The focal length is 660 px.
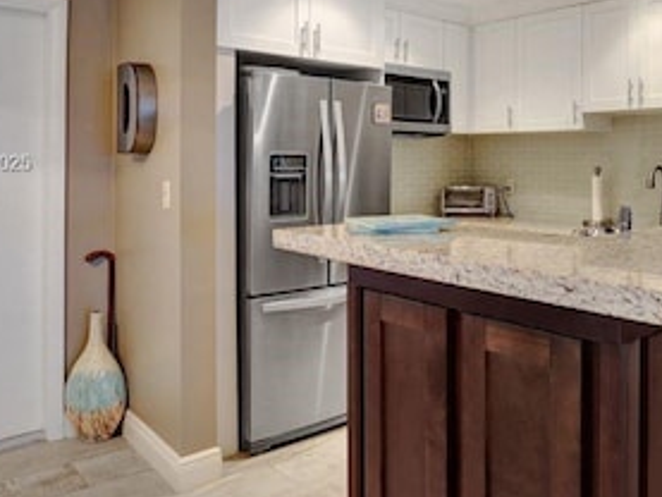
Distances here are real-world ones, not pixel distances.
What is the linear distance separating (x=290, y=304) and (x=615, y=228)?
198cm

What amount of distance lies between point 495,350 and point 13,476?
2765mm

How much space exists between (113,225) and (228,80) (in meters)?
1.05

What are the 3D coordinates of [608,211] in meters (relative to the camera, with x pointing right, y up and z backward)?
(1.81, 0.23, -4.03)

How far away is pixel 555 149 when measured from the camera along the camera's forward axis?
4.34 metres

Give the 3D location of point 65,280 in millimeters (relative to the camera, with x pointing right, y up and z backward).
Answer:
(-1208, -122, -3645)

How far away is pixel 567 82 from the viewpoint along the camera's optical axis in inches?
151

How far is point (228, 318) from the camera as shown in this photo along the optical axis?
3.20 meters

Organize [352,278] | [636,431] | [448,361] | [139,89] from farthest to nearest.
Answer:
1. [139,89]
2. [352,278]
3. [448,361]
4. [636,431]

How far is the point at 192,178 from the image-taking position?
9.80ft

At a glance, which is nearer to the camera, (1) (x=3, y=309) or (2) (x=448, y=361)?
(2) (x=448, y=361)

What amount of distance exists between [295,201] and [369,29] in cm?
106

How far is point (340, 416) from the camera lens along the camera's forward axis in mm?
3559

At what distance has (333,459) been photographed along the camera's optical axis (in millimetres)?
3193

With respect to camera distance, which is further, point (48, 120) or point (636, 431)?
point (48, 120)

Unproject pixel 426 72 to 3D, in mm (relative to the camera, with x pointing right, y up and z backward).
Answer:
(624, 1148, -4177)

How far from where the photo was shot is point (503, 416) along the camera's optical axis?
4.06 ft

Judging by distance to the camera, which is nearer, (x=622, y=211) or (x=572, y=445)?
(x=572, y=445)

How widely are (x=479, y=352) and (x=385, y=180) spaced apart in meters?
2.34

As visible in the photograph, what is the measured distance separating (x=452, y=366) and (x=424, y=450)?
0.22 m

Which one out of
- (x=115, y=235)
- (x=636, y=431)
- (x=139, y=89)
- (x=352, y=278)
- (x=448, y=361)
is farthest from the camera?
(x=115, y=235)

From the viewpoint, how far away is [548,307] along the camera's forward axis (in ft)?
3.67

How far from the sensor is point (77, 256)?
3658mm
